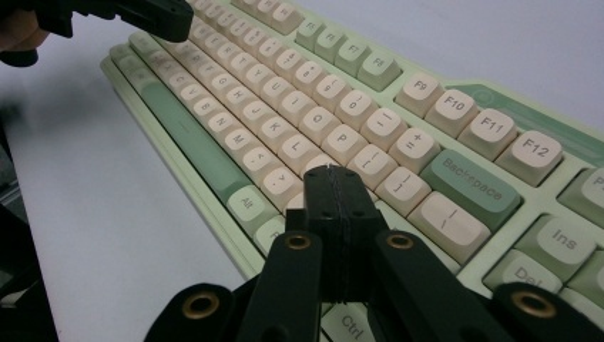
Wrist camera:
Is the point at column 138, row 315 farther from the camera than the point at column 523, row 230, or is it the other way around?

point at column 138, row 315

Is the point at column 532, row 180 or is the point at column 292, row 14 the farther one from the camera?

point at column 292, row 14

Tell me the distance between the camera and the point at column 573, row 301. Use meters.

0.103

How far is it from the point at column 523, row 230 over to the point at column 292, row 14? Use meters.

0.186

